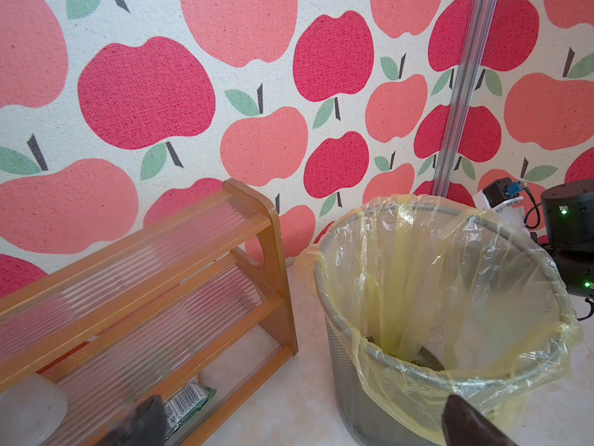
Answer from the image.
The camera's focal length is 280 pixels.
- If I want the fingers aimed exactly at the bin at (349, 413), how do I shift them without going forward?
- right 0.062m, then down 0.284m
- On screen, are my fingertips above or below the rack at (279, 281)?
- below
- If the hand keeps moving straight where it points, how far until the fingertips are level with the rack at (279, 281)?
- 0.275m
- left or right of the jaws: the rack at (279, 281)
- left
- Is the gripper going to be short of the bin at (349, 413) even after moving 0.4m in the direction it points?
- nope
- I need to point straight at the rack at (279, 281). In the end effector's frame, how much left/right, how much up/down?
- left 0.037m, then down 0.132m
